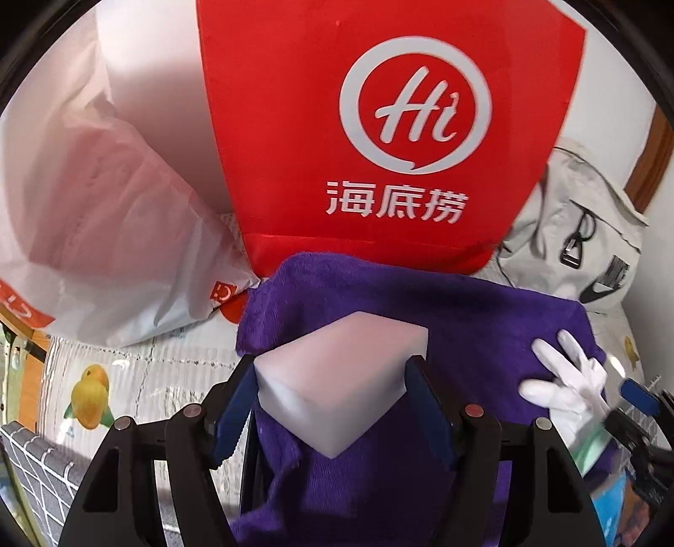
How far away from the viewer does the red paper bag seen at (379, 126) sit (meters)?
0.115 m
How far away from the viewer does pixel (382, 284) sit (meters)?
0.196 m
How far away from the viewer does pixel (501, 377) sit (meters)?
0.181 m
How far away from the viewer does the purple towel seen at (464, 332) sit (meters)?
0.203 m
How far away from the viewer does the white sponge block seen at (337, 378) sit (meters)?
0.097 m
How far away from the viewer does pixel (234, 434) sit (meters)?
0.074 m
